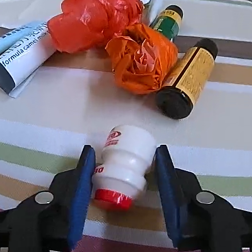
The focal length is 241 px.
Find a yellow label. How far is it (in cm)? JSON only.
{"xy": [185, 79], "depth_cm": 14.0}
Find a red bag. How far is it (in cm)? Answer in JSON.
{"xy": [94, 19], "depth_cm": 15.3}
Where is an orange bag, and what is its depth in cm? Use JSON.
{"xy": [140, 59], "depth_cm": 13.6}
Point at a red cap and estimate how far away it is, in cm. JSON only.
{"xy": [113, 198], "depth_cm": 9.8}
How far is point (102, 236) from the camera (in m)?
0.10
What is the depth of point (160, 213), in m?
0.11
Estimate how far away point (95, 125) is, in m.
0.15
